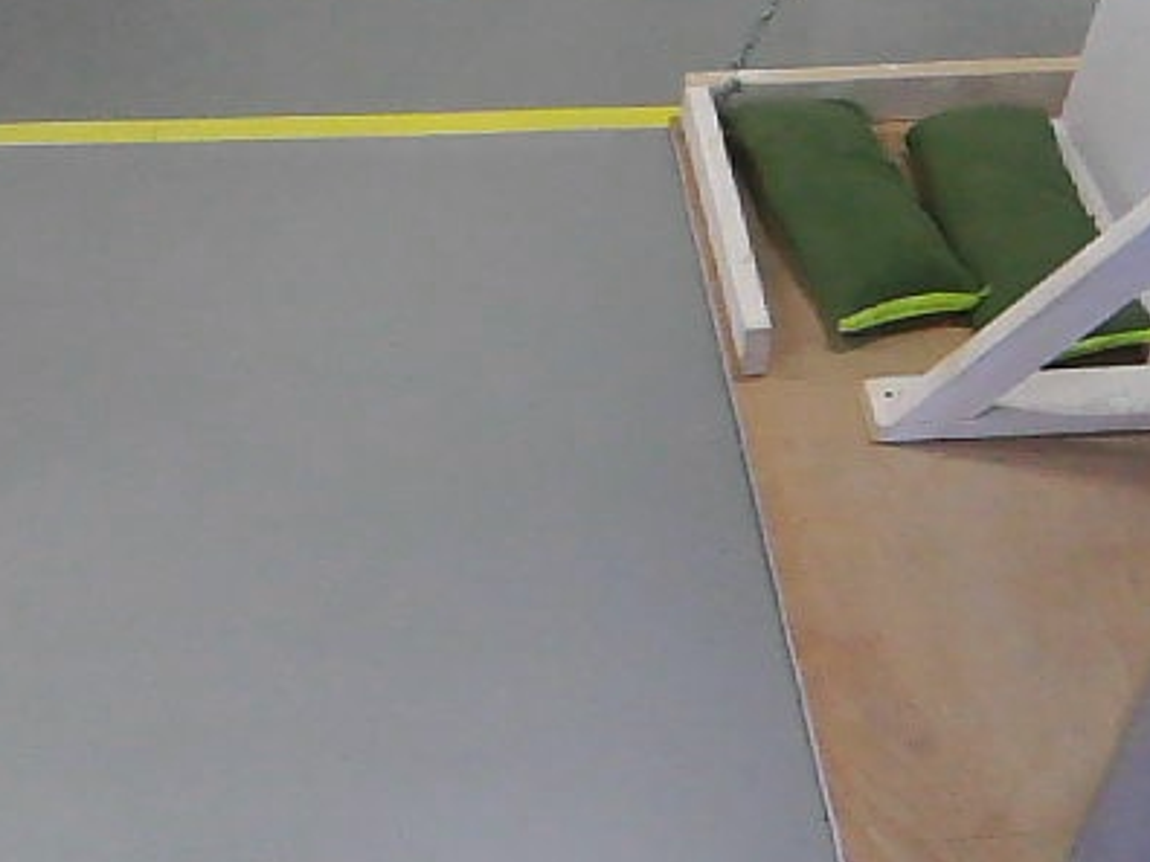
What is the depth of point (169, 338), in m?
1.862
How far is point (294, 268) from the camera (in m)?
1.964
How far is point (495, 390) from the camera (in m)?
1.799
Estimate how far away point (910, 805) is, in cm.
140.9
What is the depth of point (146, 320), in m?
1.883
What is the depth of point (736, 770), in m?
1.441
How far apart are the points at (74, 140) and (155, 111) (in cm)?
13.0
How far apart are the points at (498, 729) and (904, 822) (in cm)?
41.6
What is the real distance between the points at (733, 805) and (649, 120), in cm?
114.6
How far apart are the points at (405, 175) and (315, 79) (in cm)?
25.9
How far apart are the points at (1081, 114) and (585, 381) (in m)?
0.831
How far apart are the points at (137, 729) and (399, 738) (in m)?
0.275
